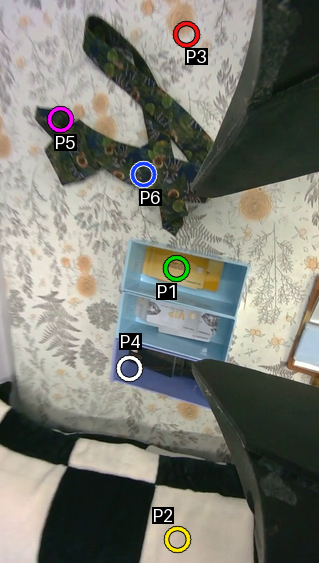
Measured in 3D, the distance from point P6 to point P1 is 151 mm.
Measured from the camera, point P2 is 376 mm away.
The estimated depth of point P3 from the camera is 403 mm.
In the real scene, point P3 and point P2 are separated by 693 mm, point to point.
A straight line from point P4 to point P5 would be 418 mm long.
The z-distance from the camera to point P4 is 483 mm.
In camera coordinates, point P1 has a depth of 457 mm.
